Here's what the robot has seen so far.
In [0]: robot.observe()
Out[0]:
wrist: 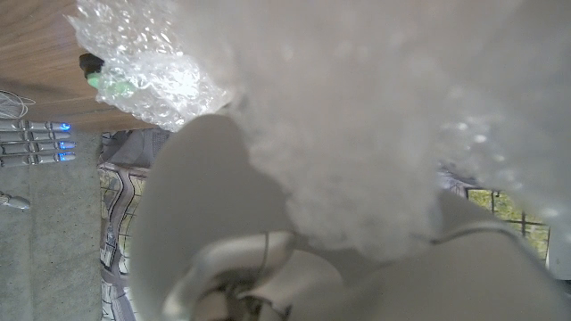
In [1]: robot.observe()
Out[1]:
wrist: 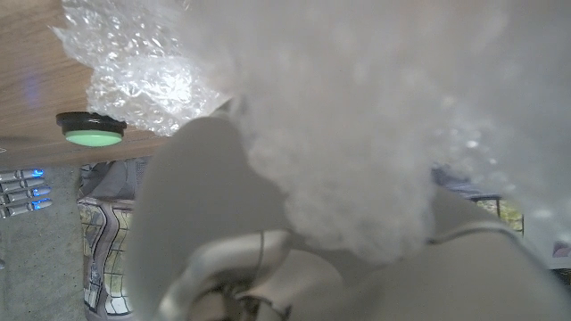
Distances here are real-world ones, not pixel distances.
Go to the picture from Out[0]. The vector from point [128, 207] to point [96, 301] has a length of 19.0 in.
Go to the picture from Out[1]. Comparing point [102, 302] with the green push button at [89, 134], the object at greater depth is point [102, 302].
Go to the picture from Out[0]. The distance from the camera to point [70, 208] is 32.9 in.
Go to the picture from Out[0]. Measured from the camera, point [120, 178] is 33.9 in away.
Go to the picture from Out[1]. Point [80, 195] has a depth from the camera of 33.8 in.
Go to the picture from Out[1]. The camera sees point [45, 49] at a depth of 6.5 in.
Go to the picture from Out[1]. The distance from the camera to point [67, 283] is 32.7 in.
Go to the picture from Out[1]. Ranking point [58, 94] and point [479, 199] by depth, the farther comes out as point [479, 199].
